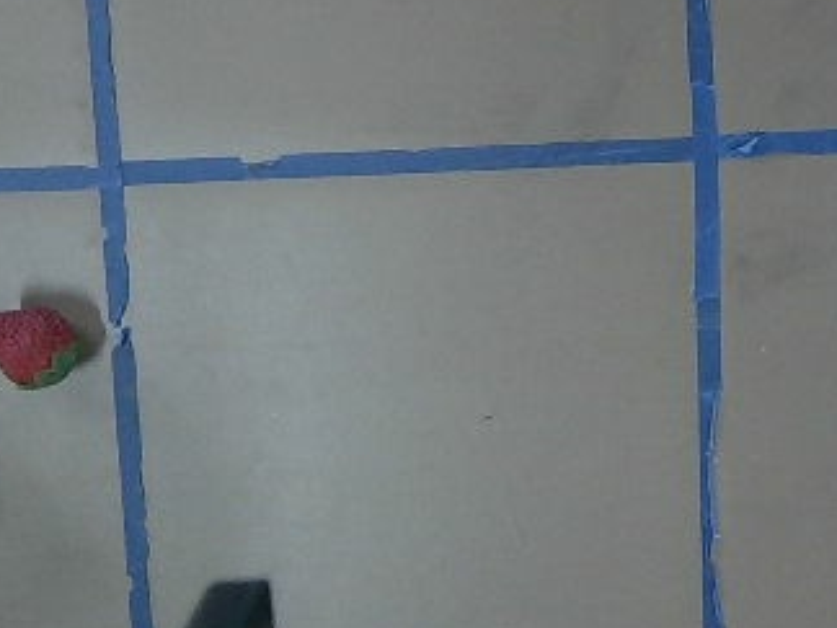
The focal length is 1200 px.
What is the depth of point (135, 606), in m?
0.511
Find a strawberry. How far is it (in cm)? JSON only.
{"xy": [29, 345], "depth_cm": 47.1}
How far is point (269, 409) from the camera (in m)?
0.501
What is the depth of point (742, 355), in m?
0.495
